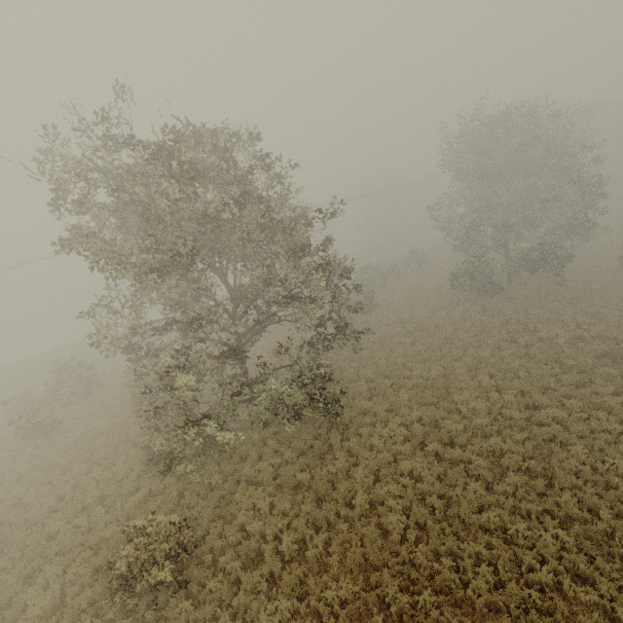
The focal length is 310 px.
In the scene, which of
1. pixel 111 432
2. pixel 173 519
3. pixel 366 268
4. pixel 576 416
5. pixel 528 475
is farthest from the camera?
pixel 366 268

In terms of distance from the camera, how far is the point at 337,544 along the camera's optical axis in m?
9.72

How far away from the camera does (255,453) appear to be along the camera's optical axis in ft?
46.1

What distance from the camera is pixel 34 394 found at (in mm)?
27062

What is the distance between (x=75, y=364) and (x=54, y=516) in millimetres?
14565

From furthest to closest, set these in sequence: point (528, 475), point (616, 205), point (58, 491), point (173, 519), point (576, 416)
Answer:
point (616, 205)
point (58, 491)
point (576, 416)
point (528, 475)
point (173, 519)

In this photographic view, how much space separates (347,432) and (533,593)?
7.91 m

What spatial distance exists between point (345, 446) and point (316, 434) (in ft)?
5.39

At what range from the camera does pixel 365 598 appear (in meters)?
8.21

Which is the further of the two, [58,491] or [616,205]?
[616,205]

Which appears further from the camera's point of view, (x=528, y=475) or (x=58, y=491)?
(x=58, y=491)

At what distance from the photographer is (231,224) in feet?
35.7

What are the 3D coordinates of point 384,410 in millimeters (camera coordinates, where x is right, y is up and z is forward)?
(3510, -4783, 15078)

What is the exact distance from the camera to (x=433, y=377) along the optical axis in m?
16.7

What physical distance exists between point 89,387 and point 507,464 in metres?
27.9

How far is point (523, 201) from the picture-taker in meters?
24.7

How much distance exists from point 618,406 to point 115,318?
2082 centimetres

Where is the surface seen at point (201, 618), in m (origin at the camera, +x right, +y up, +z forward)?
(-2.97, -8.34, 8.46)

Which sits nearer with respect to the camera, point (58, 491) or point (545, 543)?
point (545, 543)
